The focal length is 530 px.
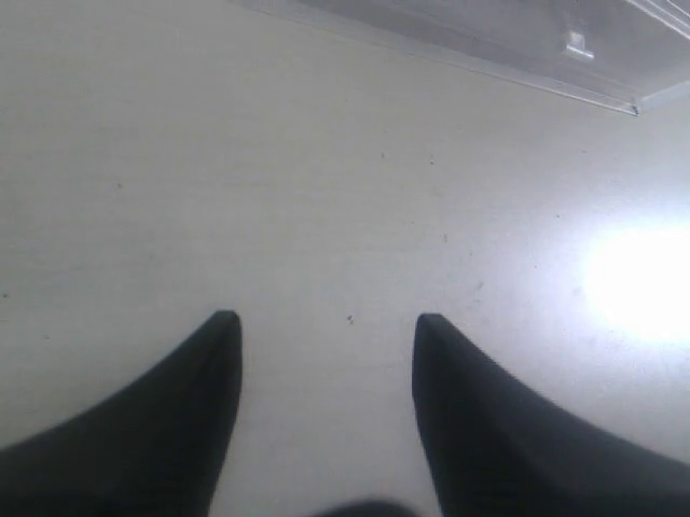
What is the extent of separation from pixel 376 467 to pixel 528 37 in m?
0.216

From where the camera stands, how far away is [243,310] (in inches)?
6.75

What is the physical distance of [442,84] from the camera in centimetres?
26.9

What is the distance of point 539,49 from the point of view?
283 mm

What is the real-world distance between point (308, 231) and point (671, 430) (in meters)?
0.264

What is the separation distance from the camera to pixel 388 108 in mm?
239

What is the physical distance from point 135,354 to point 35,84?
0.266ft

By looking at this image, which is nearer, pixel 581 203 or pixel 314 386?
pixel 314 386

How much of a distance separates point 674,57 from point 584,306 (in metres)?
0.162

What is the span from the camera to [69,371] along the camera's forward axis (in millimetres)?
138

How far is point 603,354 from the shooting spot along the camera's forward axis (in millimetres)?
292

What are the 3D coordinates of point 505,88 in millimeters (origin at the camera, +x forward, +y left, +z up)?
(302, -92, 83)

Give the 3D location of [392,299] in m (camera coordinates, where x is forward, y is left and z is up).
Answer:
(0.212, -0.020, -0.026)

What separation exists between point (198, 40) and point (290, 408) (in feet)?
0.426

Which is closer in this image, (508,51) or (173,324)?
(173,324)

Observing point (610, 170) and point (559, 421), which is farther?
point (610, 170)

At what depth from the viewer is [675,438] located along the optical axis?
315 millimetres

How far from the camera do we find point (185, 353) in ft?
0.306

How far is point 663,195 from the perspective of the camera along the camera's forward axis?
0.395 meters

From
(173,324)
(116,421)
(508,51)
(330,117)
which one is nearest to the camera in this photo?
(116,421)

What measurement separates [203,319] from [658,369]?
28.8 cm

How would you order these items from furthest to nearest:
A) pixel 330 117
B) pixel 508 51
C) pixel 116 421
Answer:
pixel 508 51 → pixel 330 117 → pixel 116 421

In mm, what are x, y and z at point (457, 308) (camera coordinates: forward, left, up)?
(233, -50, -33)
